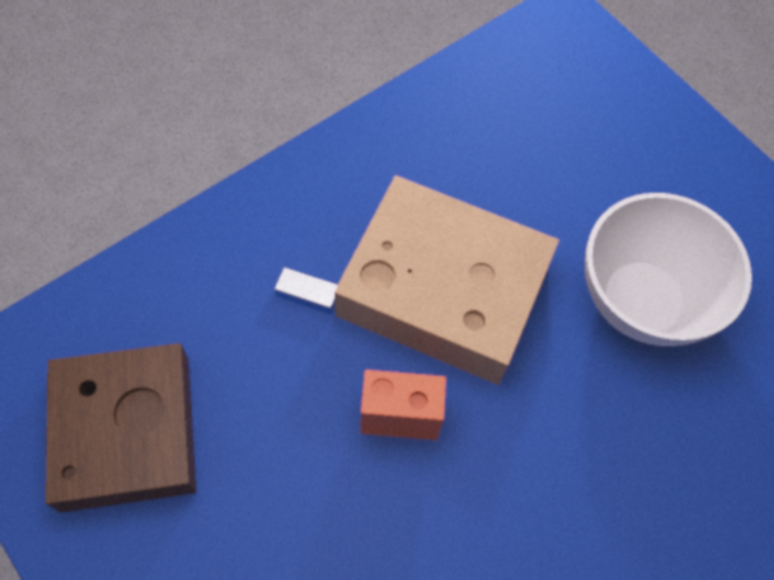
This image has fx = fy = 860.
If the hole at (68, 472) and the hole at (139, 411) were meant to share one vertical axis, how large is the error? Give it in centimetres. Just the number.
8
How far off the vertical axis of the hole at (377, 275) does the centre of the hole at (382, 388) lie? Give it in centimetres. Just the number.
12
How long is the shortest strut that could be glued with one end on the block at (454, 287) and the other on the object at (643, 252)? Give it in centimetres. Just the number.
3
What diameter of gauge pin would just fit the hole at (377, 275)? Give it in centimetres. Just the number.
3
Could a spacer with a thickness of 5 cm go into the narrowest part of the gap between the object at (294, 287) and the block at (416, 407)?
Yes.
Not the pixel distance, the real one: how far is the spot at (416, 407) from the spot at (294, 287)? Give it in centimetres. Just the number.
18
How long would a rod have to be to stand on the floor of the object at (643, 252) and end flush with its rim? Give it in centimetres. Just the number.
8
